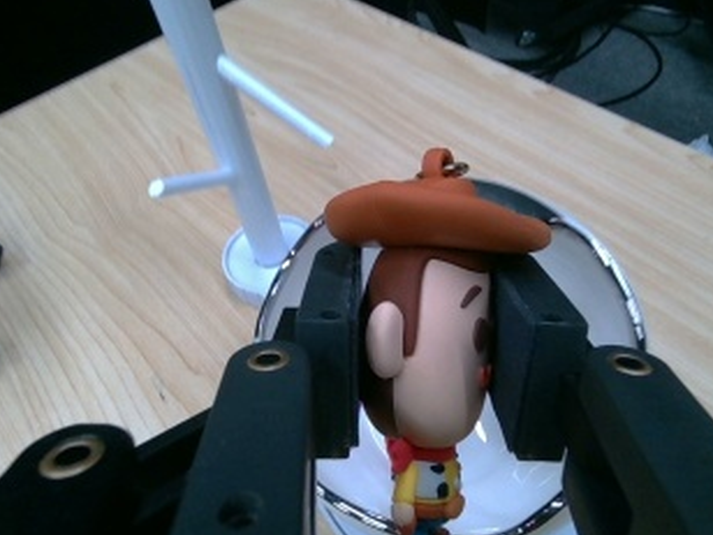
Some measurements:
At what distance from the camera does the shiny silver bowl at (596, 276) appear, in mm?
around 167mm
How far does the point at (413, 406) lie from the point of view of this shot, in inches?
around 3.3in
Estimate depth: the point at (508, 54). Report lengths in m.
around 1.471m
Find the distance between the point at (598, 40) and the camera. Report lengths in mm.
around 1503mm
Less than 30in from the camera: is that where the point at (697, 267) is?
yes
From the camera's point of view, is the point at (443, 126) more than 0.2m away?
yes
